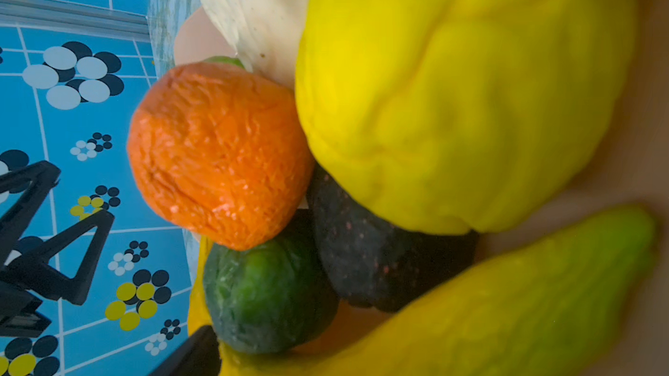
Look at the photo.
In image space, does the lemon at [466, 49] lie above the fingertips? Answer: yes
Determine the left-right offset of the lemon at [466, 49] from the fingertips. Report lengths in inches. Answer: right by 0.7 in
